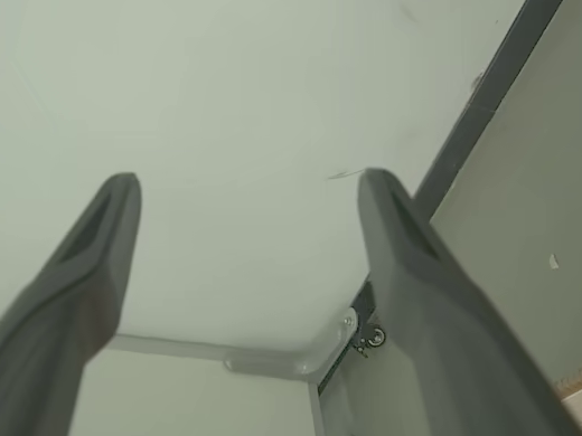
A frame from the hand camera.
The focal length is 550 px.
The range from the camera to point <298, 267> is 96.8 cm.
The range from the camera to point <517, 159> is 75.4 cm.
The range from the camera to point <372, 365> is 105.2 cm.
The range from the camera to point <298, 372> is 107.7 cm.
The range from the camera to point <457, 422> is 7.1 cm.
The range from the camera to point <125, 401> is 94.6 cm.
